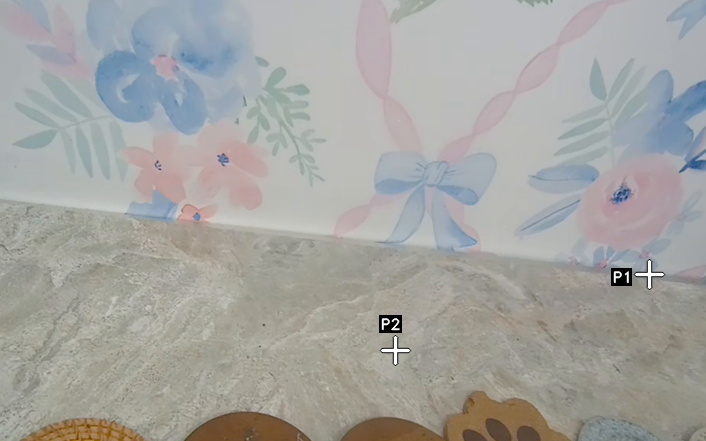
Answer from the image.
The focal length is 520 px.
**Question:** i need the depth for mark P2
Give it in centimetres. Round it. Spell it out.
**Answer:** forty-seven centimetres

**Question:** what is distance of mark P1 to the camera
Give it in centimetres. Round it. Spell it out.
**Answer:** seventy-three centimetres

